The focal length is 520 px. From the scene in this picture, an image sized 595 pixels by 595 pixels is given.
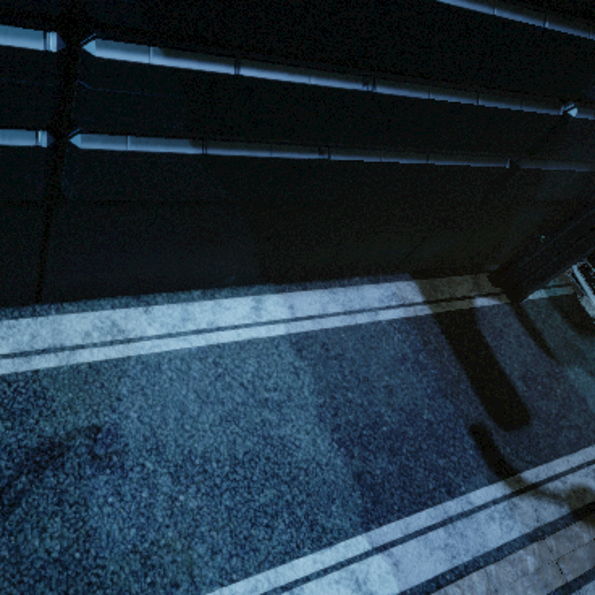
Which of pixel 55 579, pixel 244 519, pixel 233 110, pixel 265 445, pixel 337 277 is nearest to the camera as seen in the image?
pixel 233 110

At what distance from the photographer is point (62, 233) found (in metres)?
5.39

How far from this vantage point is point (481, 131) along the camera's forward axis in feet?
20.7

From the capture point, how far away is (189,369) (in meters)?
6.96

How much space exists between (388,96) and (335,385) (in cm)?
432

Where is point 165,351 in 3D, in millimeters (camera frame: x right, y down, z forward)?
(-1803, 715, 6932)

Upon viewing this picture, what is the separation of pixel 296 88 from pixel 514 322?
7.70 metres

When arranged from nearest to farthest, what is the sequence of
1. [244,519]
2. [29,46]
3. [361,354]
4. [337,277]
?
[29,46] < [244,519] < [361,354] < [337,277]

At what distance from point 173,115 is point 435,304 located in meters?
6.84

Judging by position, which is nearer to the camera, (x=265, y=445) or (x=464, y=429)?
(x=265, y=445)

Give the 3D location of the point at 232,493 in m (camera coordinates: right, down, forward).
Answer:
(-0.82, 2.32, 6.38)

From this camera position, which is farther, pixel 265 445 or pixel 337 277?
pixel 337 277

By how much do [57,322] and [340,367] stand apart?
4.14m

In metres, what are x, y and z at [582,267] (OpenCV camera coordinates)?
(5.28, -0.62, 10.31)

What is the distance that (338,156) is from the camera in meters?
5.72

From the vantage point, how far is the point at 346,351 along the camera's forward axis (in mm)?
8338

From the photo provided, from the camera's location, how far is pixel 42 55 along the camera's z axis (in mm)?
3355

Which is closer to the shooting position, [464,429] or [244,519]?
[244,519]

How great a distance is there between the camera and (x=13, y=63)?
3322 millimetres

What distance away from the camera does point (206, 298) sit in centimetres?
768

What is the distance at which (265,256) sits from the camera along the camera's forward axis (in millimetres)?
7470

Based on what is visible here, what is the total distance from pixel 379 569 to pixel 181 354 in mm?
3577

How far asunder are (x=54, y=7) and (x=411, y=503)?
7.06 metres
